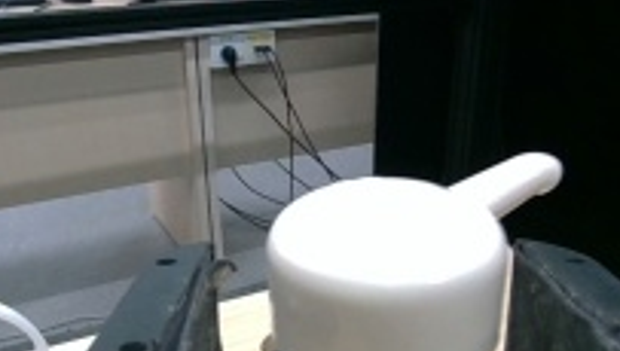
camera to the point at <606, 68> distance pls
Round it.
It's about 123cm away.

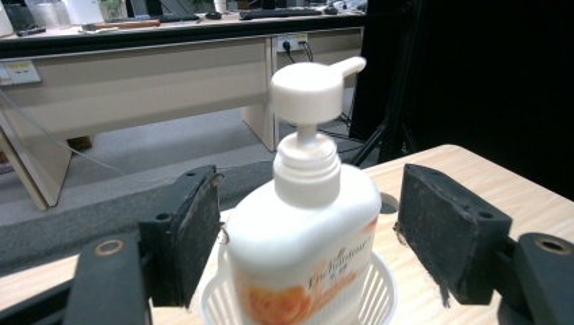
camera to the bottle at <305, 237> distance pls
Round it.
It's about 14cm away.

